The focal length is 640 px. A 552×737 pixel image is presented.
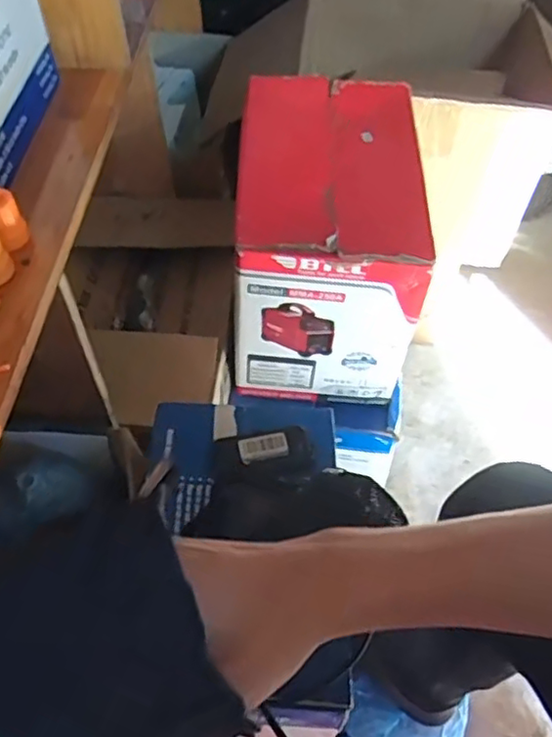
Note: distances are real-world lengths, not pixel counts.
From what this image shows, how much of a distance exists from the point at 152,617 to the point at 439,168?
3.396 feet

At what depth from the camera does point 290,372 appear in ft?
2.94

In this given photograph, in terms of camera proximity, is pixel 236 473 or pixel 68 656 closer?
pixel 68 656

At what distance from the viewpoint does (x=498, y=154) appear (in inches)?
42.19

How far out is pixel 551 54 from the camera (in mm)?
1282

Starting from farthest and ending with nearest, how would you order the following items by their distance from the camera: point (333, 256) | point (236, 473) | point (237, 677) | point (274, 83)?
point (274, 83), point (333, 256), point (236, 473), point (237, 677)

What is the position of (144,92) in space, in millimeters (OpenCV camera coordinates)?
(-205, -426, 1003)

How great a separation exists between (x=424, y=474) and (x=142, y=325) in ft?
1.93

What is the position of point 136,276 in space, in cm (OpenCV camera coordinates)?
(-23.1, -15.2, 105.6)

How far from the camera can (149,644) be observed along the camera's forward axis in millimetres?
209

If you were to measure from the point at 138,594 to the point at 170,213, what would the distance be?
95.8 cm

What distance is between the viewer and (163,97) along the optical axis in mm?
1498

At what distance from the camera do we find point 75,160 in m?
0.72

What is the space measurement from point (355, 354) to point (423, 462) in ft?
1.48

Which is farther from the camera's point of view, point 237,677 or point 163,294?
point 163,294

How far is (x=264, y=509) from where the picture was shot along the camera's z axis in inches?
25.61

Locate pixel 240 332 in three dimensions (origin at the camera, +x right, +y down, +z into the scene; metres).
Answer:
(-0.047, -0.047, 0.848)

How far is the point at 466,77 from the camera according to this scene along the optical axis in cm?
125.5

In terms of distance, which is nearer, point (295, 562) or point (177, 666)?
point (177, 666)

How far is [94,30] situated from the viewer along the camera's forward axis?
81.2 cm

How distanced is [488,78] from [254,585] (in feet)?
4.18

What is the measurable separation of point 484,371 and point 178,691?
1.25 metres

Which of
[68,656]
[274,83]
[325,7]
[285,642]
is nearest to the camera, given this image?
[68,656]
